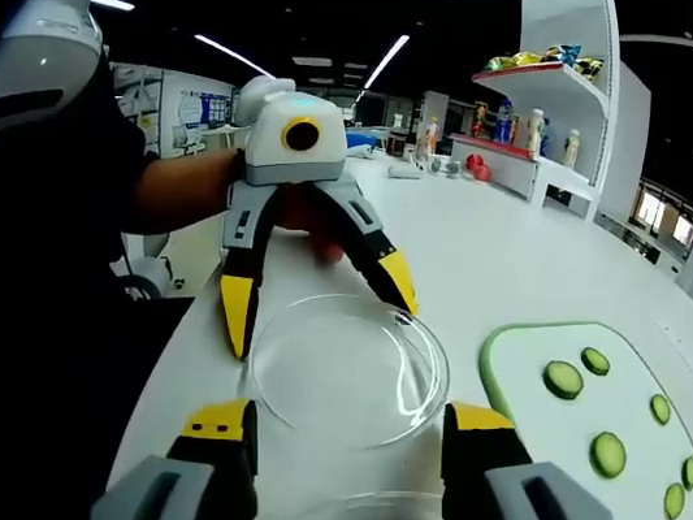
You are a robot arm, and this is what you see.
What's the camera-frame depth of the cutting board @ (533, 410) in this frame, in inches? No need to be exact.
approximately 4in

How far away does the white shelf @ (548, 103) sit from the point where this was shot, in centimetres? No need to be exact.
approximately 85cm

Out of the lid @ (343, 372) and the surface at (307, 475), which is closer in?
the surface at (307, 475)

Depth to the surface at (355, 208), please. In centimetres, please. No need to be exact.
approximately 21cm

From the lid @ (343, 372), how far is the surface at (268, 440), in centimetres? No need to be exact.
approximately 6cm

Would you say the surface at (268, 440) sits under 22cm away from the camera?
yes

